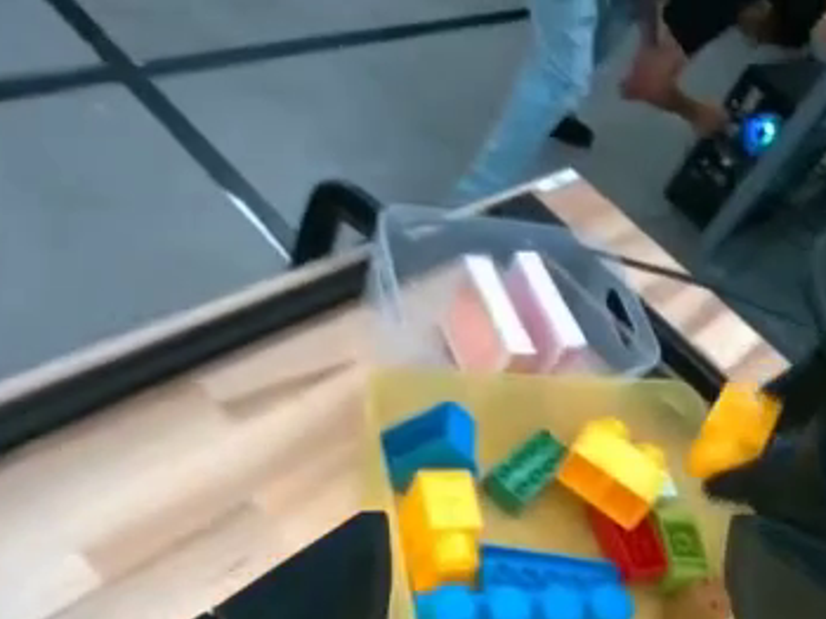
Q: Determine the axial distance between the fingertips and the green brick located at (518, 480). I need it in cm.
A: It's 37.2 centimetres.
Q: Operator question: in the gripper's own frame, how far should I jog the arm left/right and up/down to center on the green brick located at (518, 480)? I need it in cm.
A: Move the gripper 0.2 centimetres to the right and 15.9 centimetres down.
